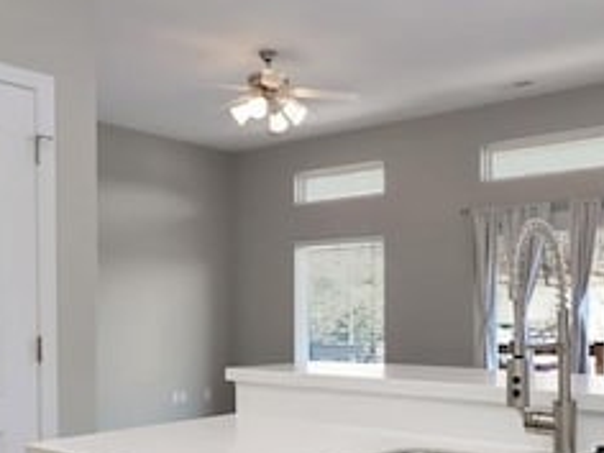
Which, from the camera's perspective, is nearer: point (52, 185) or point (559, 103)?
point (52, 185)

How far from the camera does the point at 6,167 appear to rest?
2.93m

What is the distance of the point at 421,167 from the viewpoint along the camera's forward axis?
6491 mm

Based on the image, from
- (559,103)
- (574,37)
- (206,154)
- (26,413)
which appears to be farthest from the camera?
(206,154)

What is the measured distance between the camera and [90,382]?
10.1 ft

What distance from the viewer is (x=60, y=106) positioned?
3.14m

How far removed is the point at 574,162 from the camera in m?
5.60

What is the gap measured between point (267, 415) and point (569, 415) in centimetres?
93

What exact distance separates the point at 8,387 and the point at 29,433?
0.65 ft

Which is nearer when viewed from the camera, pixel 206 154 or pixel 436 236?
pixel 436 236

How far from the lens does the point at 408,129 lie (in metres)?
6.63

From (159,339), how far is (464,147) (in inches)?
131

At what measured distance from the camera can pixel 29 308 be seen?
2933 millimetres

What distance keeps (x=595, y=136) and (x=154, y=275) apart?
13.5 feet

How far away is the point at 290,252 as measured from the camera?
7426 millimetres

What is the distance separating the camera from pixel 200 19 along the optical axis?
4.46 metres

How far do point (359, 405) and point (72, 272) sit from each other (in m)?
1.61

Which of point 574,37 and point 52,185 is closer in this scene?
point 52,185

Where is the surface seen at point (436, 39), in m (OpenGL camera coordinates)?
(0.86, 1.13, -4.68)

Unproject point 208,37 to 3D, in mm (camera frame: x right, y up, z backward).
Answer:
(-523, 1104, -4744)

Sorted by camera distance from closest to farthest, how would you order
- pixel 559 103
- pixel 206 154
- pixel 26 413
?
pixel 26 413
pixel 559 103
pixel 206 154

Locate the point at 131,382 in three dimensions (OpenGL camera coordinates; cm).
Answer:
(-149, -143, -680)

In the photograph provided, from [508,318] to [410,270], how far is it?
0.99 meters
